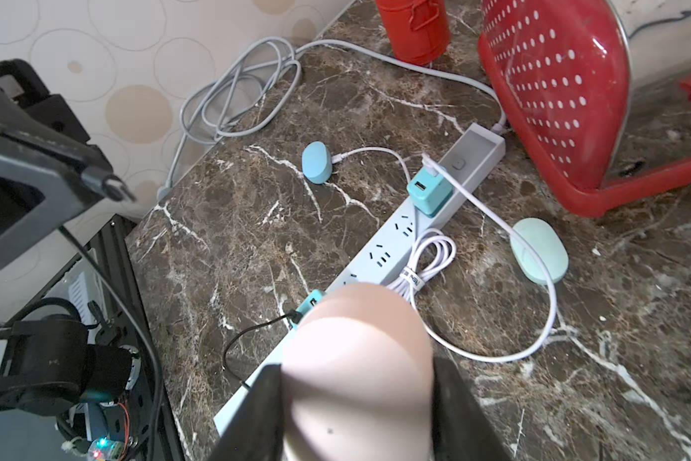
If this photo were flipped top to bottom, which half would the grey power strip @ [476, 152] appear in, left or right?
[a] right
[b] left
a

If the gripper swept sideways toward the teal adapter @ [430, 190], which of its sides, left or right, would the gripper reach first, as seen from the camera?
[a] right
[b] left
b

